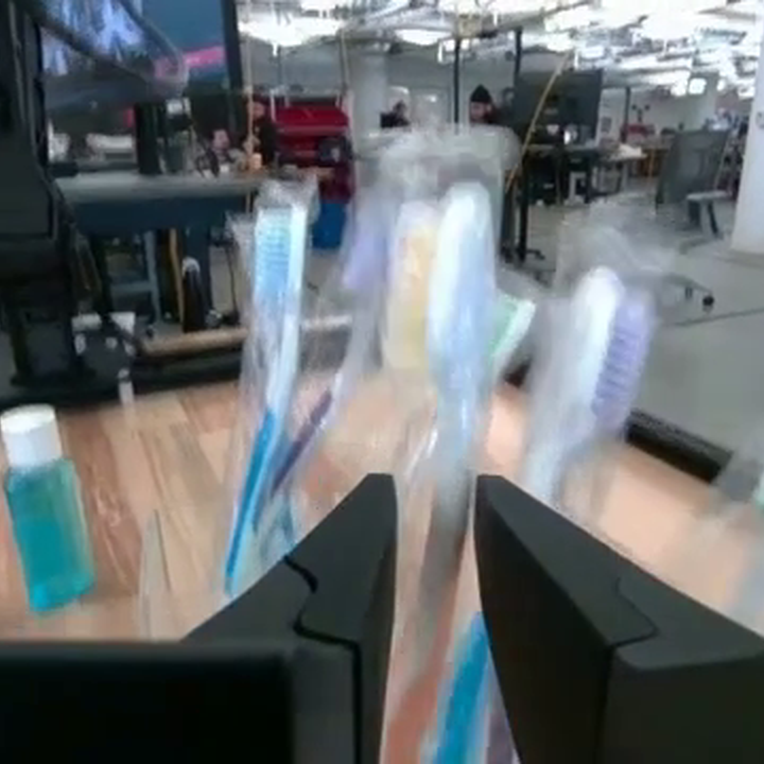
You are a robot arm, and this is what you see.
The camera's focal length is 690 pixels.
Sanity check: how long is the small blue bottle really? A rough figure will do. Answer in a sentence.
The longest measurement of the small blue bottle is around 0.09 metres.
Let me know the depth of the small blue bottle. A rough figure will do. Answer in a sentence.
In this image, the depth of the small blue bottle is roughly 0.30 metres.
